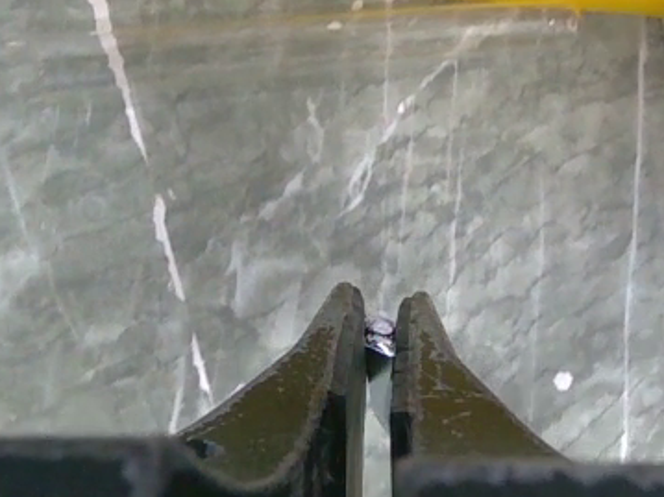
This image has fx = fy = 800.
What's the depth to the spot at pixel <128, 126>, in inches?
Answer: approximately 9.3 inches
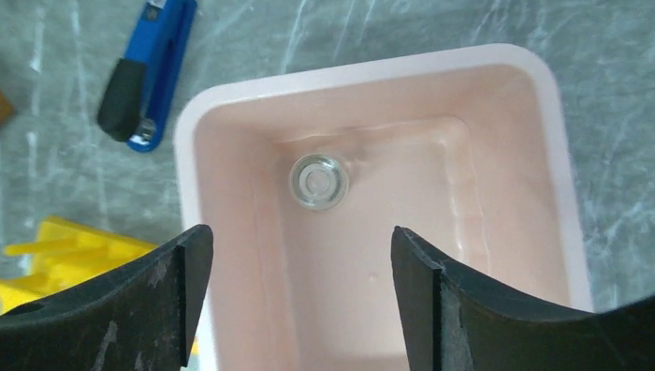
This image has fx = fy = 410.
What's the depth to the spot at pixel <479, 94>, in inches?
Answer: approximately 10.3 inches
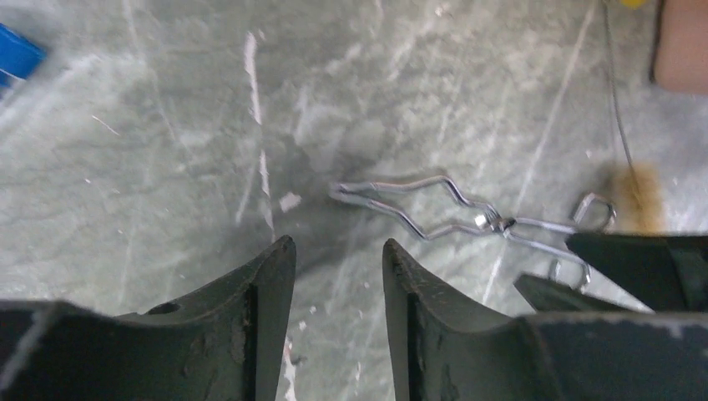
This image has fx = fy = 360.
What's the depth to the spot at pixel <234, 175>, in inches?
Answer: approximately 5.4 inches
